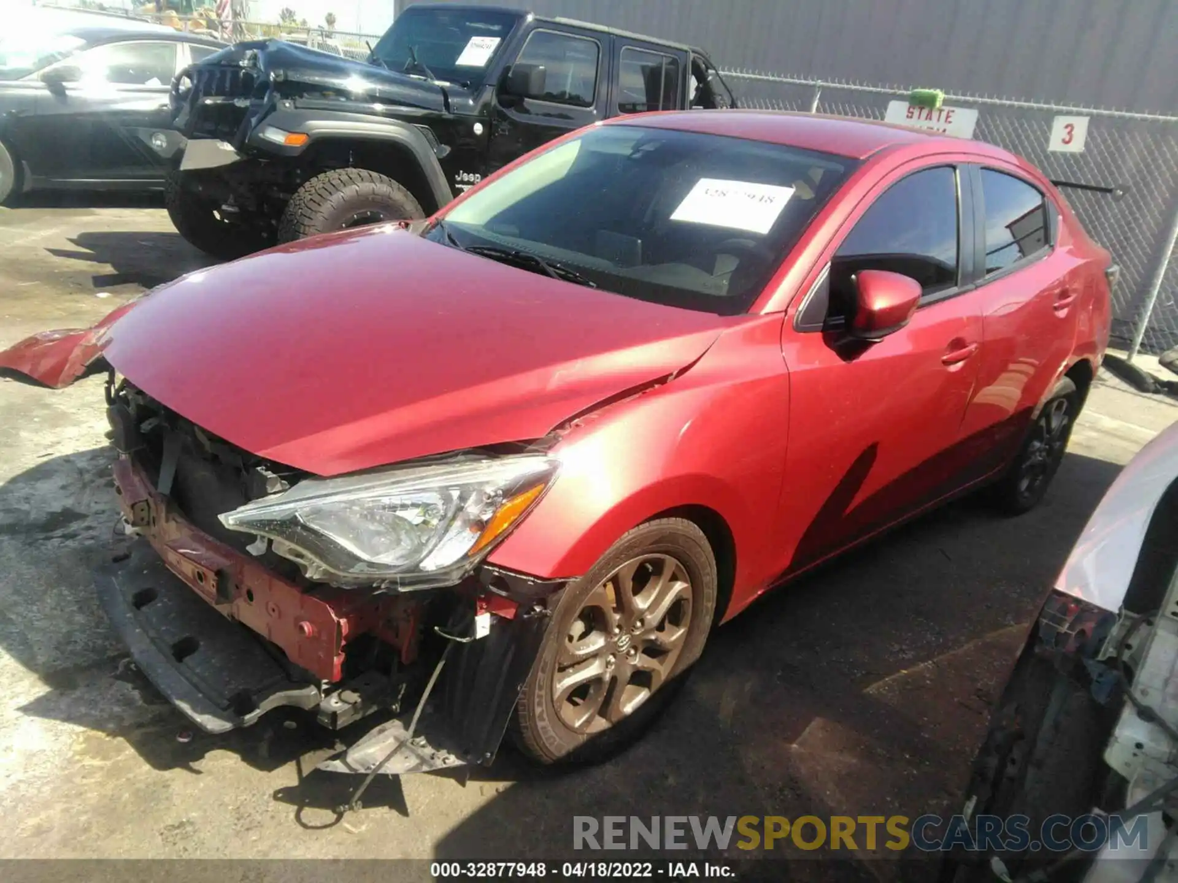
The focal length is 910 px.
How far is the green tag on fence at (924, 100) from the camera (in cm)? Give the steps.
Edge pixels: (909, 94), (943, 101)
True span ≈ 31.5 cm
Span in pixels = √((943 − 909)² + (101 − 94)²) = 35 px
Depth = focal length × true span ÷ span in pixels = 910 × 31.5 ÷ 35 = 819.0 cm
